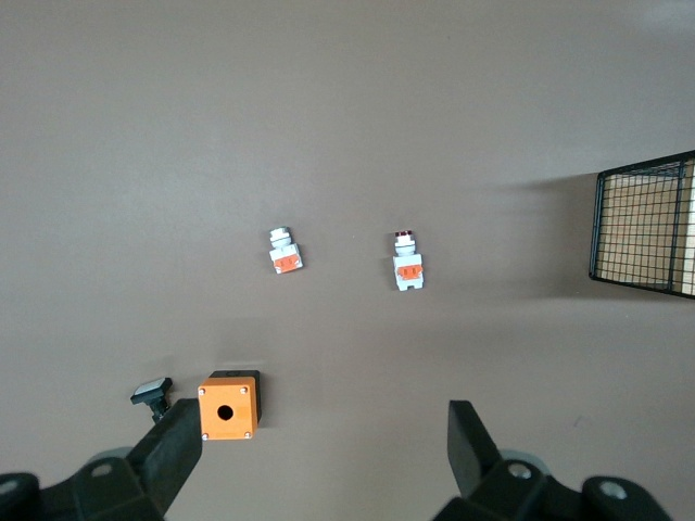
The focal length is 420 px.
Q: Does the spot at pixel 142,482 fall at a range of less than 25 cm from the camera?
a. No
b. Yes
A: b.
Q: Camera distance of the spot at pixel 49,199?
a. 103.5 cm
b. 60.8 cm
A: b.
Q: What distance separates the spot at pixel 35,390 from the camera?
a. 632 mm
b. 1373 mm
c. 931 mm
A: a.
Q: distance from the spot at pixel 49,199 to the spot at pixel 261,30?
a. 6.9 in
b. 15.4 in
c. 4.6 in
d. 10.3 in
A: b.
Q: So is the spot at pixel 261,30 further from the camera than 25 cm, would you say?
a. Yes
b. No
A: a.
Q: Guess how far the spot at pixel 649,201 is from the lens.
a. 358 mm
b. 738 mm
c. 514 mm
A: c.
